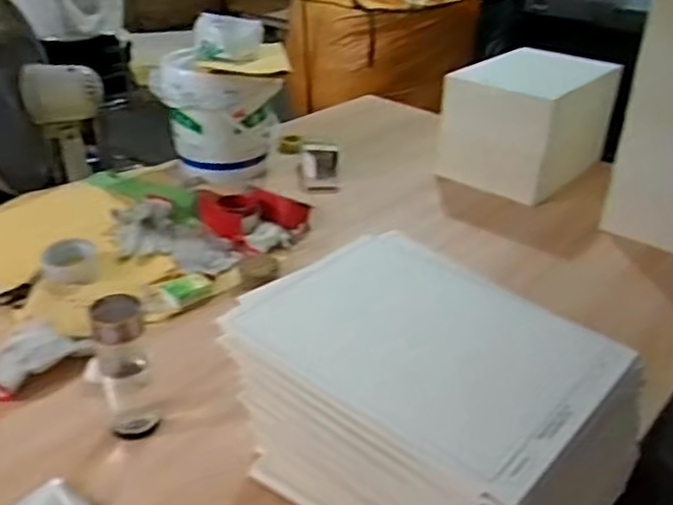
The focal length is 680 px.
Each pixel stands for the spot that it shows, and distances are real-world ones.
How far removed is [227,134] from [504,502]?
3.352ft

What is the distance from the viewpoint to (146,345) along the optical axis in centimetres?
87.2

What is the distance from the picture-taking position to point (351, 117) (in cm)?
174.3

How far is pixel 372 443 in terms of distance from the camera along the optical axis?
65.9cm

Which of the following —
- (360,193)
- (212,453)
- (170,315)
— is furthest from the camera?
(360,193)

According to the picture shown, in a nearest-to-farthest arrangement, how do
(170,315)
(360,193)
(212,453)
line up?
(212,453)
(170,315)
(360,193)

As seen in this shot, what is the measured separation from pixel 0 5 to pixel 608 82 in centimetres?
132.8

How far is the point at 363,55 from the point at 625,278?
132.7cm

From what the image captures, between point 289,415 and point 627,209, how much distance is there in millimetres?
814

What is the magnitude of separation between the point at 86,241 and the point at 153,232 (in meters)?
0.124

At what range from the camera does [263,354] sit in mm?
733

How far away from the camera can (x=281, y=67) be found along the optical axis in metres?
1.417

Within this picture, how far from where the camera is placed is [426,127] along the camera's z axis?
5.198ft

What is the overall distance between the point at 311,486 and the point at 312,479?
1.2 cm

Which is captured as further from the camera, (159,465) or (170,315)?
(170,315)

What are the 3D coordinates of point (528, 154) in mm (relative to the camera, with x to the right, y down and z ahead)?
(369, -189, 1307)

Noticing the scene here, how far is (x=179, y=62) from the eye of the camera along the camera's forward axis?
4.745 feet

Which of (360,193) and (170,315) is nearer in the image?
(170,315)

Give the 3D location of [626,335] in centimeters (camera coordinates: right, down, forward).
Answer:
(52.4, 15.0, 122.8)

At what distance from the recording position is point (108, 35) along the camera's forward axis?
2.362 metres

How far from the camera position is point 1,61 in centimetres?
151.3

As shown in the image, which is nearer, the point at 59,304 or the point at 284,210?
the point at 59,304

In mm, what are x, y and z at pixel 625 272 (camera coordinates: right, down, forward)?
(491, 34, 1155)
